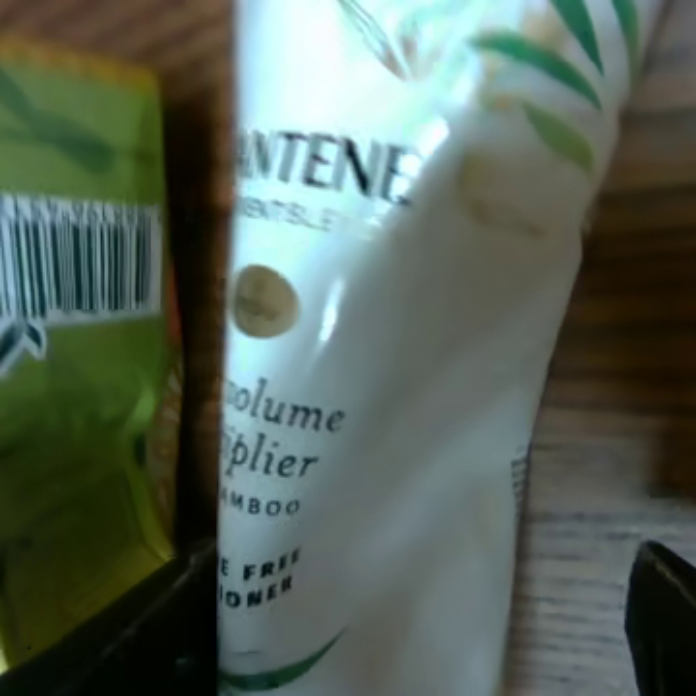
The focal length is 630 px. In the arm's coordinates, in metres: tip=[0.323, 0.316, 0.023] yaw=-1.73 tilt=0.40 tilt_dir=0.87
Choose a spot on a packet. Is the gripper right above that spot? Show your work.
Packet: pixel (430, 107)
Spot straight below the gripper: (483, 485)
Offset right in the picture ~ 0.005 m, after correcting for the viewing angle (in raw pixels, the point is left of the landing spot)
Offset up in the picture ~ 0.066 m
Picture right, in the arm's axes = (cos(yaw), sin(yaw)) = (cos(-1.73), sin(-1.73)) = (-0.159, -0.987)
Picture up, in the arm's axes = (-sin(yaw), cos(yaw)) = (0.987, -0.159)
Move = offset right * picture right + offset up * picture up = 0.005 * (-0.159, -0.987) + 0.066 * (0.987, -0.159) = (0.064, -0.015) m
Target = tip + move = (0.323, 0.316) + (0.064, -0.015) = (0.387, 0.301) m
Distance to move = sqrt(0.064**2 + (-0.015)**2) = 0.066 m
Lined up (within 0.02 m)? 0.066 >= 0.02, so no
